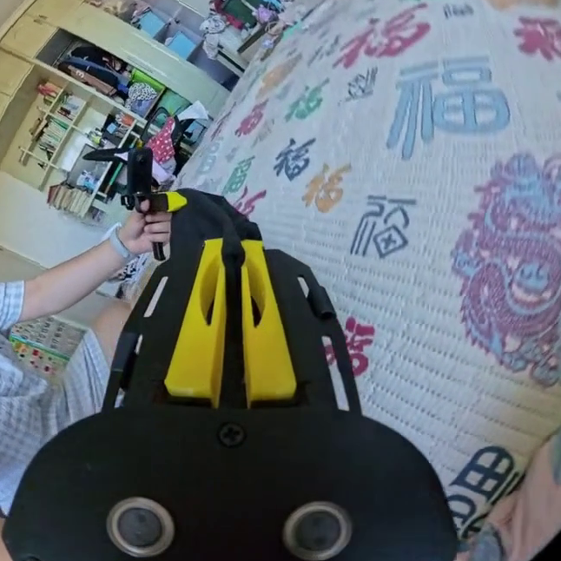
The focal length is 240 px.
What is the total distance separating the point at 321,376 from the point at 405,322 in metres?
0.14

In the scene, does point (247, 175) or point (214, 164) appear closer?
point (247, 175)

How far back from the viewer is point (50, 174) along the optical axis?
176.7 centimetres

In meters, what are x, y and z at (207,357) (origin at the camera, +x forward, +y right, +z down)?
(0.068, -0.020, 0.023)

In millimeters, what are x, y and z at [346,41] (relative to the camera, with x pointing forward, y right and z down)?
(362, 177, -501)

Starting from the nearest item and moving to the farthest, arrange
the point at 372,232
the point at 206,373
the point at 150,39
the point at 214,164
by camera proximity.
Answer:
the point at 206,373 → the point at 372,232 → the point at 214,164 → the point at 150,39

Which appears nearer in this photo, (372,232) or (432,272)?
(432,272)

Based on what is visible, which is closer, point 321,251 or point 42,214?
point 321,251

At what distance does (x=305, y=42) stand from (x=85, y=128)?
2766mm

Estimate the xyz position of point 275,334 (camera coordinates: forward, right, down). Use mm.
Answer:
(77, -1, 17)

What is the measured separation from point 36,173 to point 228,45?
2548 mm

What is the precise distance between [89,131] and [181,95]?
1.19m

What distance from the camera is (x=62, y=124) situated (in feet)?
5.16

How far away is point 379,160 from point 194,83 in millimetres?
2710

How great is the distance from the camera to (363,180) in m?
0.25

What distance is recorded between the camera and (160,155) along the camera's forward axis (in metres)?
1.17

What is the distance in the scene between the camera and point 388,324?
0.19 metres

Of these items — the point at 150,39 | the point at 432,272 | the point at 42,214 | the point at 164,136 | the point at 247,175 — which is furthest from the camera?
the point at 42,214

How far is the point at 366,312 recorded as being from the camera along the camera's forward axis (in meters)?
0.21

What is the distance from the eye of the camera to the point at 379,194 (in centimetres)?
23.1

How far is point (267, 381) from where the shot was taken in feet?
0.21

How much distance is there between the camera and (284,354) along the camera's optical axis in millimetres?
72

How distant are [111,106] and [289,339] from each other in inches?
111.94
